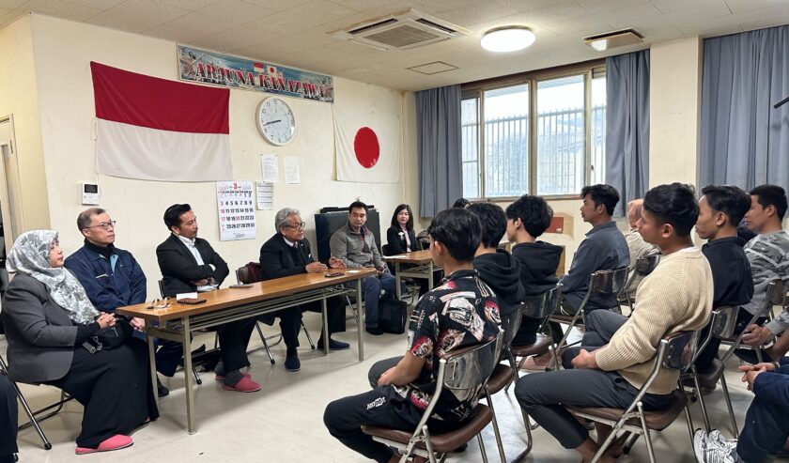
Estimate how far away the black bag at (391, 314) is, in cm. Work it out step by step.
Edge pixels: (392, 294), (392, 334)
Real size ≈ 35.7 cm
Size in the image = 334 − 294 = 40 px
Focal length ≈ 510 px
Depth = focal length × real size / size in the image = 510 × 35.7 / 40 = 455.2 cm
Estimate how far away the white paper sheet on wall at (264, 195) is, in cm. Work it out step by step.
Edge pixels: (264, 181), (265, 210)
Real size ≈ 30.9 cm
Size in the image = √((265 − 264)² + (210 − 181)²) = 29 px
Depth = focal length × real size / size in the image = 510 × 30.9 / 29 = 543.4 cm
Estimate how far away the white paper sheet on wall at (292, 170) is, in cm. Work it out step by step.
Edge pixels: (290, 156), (292, 184)
Real size ≈ 31.1 cm
Size in the image = √((292 − 290)² + (184 − 156)²) = 28 px
Depth = focal length × real size / size in the image = 510 × 31.1 / 28 = 566.5 cm
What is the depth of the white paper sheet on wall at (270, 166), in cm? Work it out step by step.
Edge pixels: (269, 154), (270, 182)
Real size ≈ 29.9 cm
Size in the image = √((270 − 269)² + (182 − 154)²) = 28 px
Depth = focal length × real size / size in the image = 510 × 29.9 / 28 = 544.6 cm
